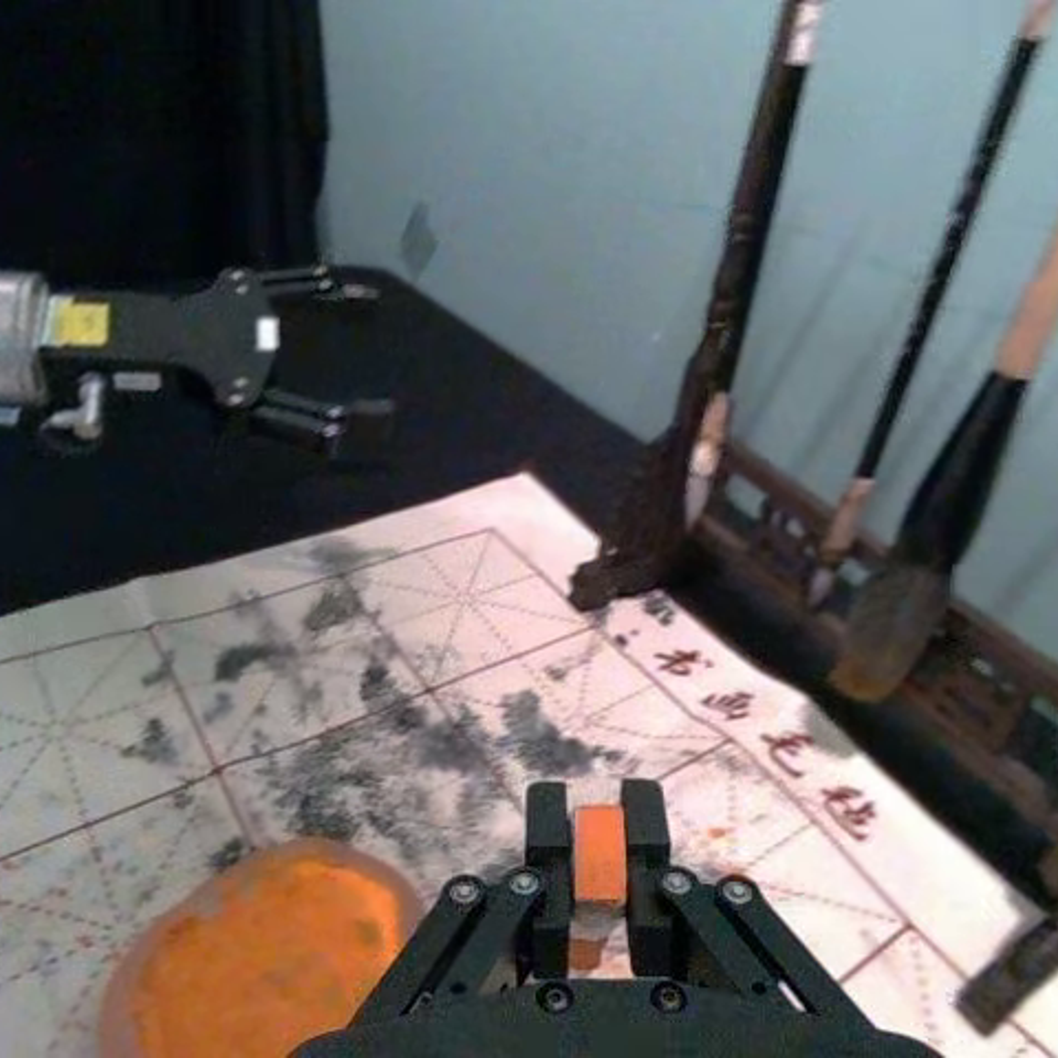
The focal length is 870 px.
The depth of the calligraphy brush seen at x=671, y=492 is 44.8 centimetres.
